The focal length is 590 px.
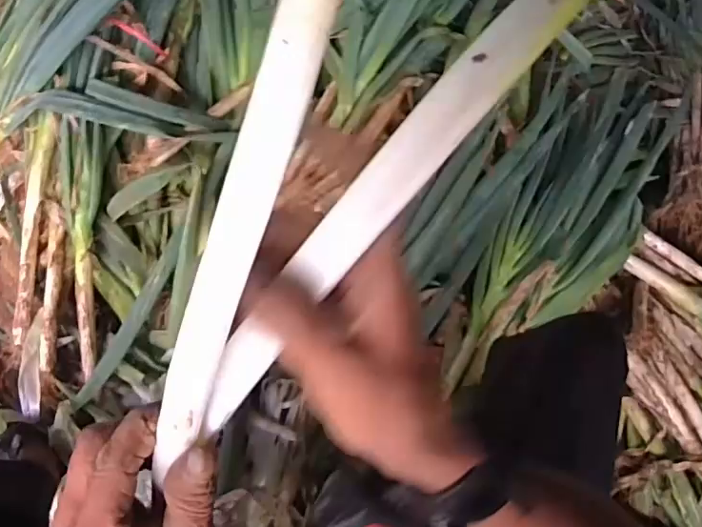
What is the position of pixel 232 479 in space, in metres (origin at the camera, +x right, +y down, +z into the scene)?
(-0.140, 0.287, 0.722)

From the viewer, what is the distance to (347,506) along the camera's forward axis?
0.269m

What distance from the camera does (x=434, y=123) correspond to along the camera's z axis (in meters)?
0.220

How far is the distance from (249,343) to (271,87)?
0.102 metres

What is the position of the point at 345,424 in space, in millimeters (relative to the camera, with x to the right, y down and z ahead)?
(0, 64, 228)

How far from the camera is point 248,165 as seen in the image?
0.618ft

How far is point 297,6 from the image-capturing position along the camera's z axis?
6.69 inches

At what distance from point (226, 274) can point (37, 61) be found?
0.778 meters

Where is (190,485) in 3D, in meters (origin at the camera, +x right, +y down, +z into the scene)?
(-0.062, 0.096, 0.228)

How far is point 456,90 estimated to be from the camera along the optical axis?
0.220m

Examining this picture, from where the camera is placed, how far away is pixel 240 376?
23.3 centimetres

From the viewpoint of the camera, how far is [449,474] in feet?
0.813

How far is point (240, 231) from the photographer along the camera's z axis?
0.197 meters

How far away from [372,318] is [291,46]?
10.4 cm

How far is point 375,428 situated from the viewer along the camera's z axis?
0.227m
